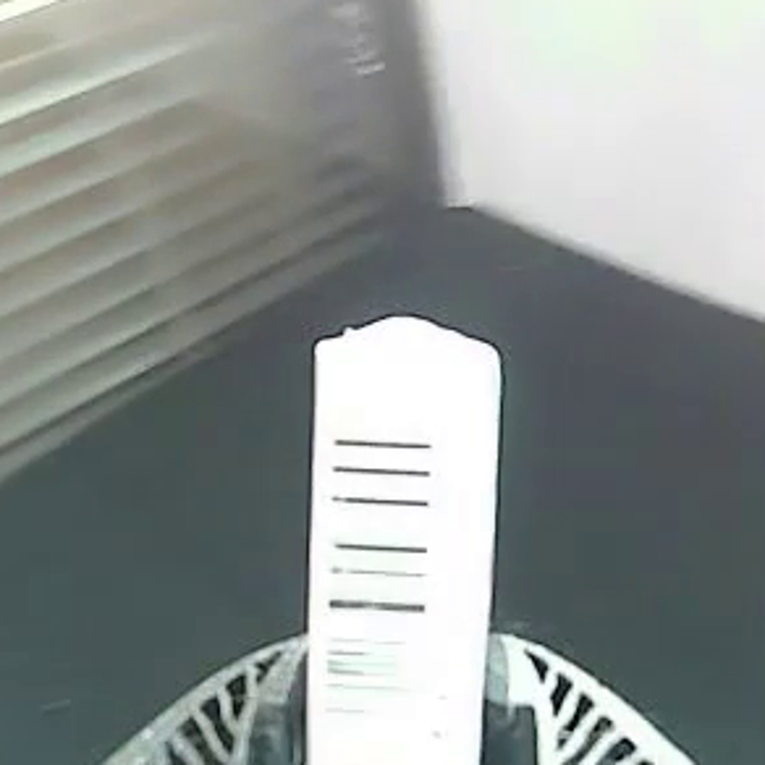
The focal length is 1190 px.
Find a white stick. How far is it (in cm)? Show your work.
Pixel: (389, 520)
Endpoints: (308, 664), (483, 670)
Size in the image = sqrt((483 - 308)**2 + (670 - 664)**2) = 175 px
True size ~ 1.8 cm
Depth = focal length * true size / size in the image = 1190 * 1.8 / 175 = 12.2 cm
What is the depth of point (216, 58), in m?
0.671
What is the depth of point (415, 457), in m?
0.123
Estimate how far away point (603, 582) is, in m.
0.513
